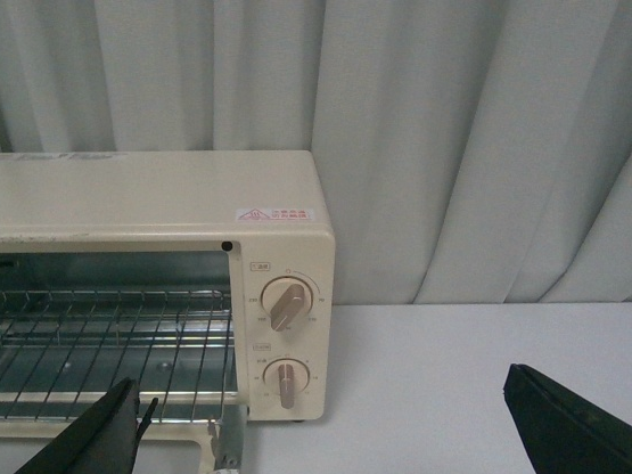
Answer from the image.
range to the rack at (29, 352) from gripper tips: 428 mm
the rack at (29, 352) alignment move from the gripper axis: left by 246 mm and down by 218 mm
